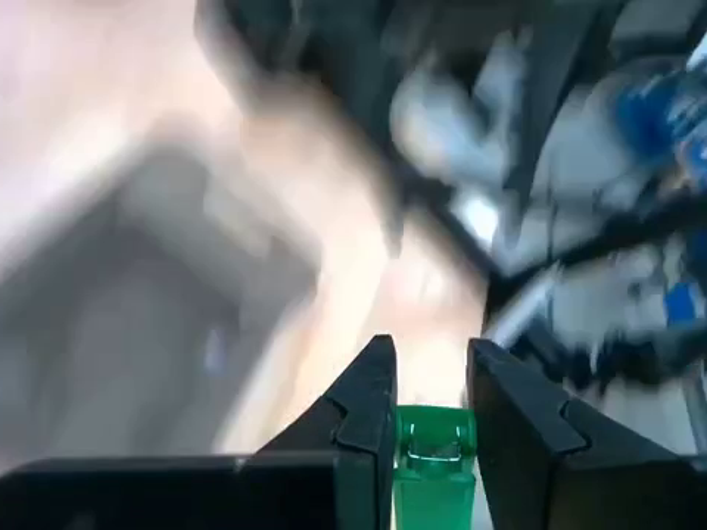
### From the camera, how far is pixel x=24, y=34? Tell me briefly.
0.345 m.

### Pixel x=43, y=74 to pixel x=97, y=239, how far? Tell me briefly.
~0.125 m

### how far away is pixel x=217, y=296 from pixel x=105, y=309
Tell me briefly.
Roughly 0.080 m in a straight line.

